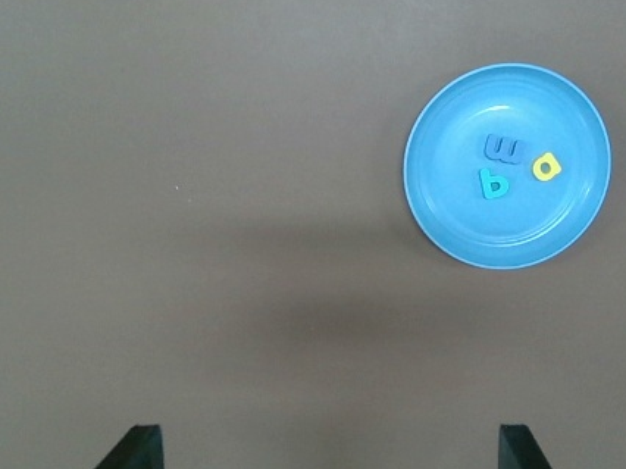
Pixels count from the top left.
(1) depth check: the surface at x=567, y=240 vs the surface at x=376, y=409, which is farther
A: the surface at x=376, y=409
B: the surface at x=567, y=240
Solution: A
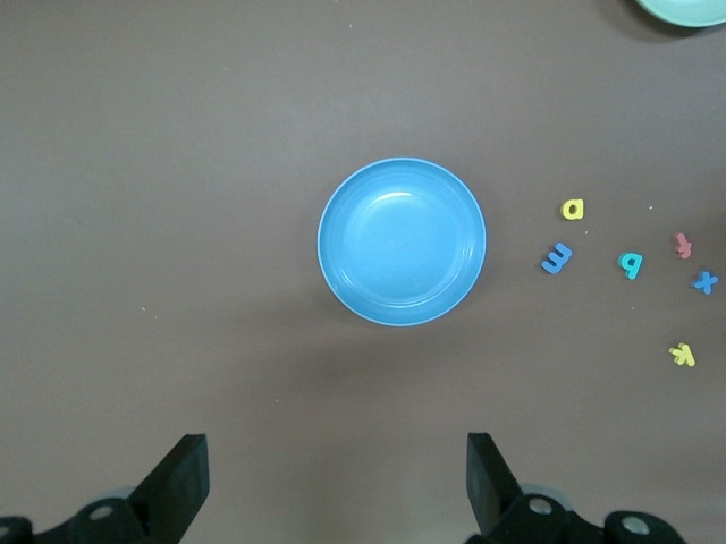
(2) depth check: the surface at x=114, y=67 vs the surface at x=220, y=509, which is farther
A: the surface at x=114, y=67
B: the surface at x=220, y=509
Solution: B
